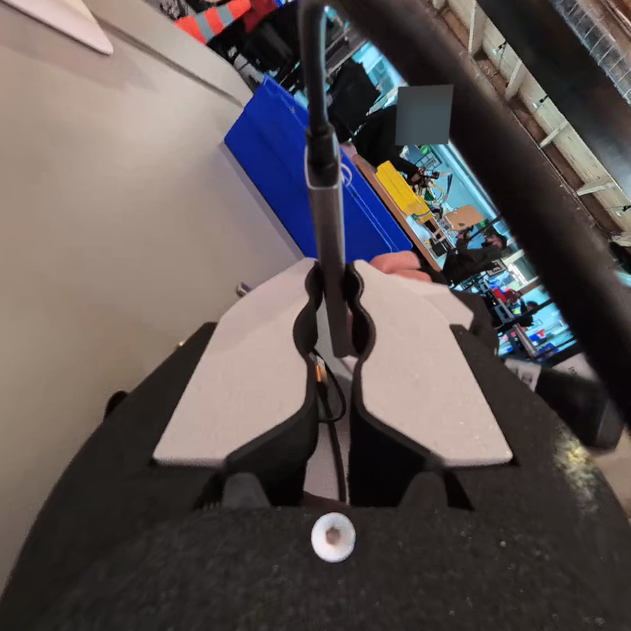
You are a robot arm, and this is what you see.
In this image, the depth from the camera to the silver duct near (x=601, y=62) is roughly two thousand seven hundred eighty-one millimetres.
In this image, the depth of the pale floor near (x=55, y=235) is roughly two hundred eight millimetres.
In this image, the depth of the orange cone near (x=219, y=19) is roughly one thousand six hundred ninety-nine millimetres.
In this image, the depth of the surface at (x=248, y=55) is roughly two thousand six hundred ten millimetres.
